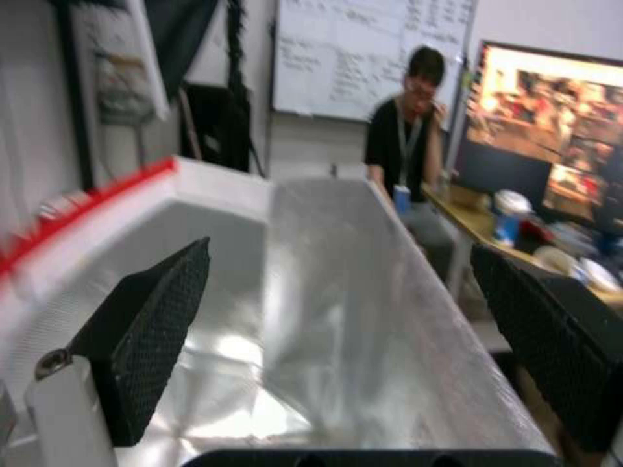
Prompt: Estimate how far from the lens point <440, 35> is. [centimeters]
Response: The depth is 264.3 cm.

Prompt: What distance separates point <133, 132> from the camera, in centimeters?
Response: 157.4 cm.

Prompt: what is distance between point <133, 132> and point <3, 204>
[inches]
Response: ~34.4 in

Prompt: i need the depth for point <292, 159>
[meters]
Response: Depth: 2.889 m.

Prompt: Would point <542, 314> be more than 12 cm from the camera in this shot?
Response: No.

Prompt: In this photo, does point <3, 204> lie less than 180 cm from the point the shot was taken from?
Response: Yes.

